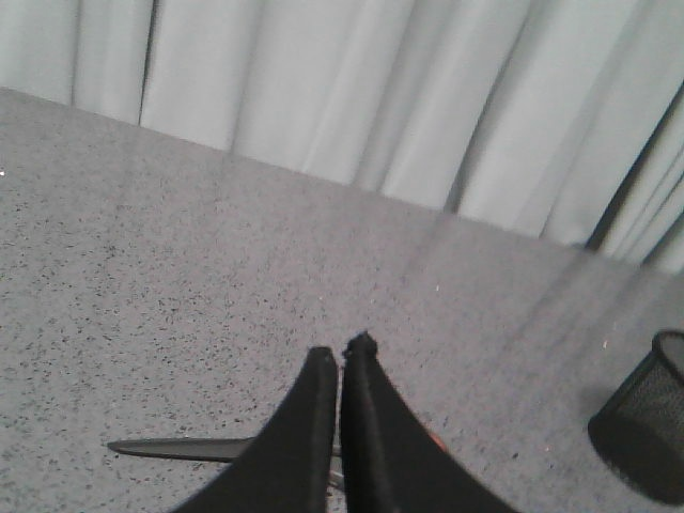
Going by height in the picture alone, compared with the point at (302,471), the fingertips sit higher.
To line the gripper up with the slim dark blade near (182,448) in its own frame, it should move 86 millimetres to the left and 141 millimetres down.
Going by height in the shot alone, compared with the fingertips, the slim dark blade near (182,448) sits lower.
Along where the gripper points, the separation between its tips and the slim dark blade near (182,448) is 137 millimetres.
